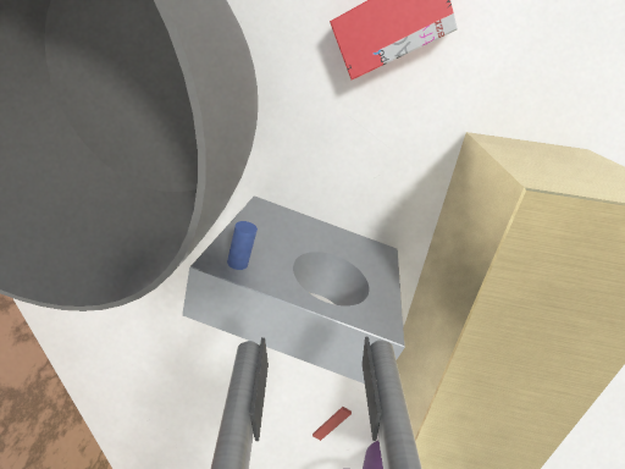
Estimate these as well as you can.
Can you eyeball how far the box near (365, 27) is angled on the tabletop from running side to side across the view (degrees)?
25 degrees.
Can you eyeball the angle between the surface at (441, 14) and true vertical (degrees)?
90 degrees.
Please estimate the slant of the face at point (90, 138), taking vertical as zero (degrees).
89 degrees.
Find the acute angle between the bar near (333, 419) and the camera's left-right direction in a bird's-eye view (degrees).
60 degrees.
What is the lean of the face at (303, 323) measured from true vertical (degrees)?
90 degrees.
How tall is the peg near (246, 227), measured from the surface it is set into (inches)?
0.9 inches.
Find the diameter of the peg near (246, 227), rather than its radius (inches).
0.4 inches.
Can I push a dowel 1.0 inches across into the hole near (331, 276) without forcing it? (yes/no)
Yes.
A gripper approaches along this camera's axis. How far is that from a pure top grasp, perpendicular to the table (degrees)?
30 degrees.
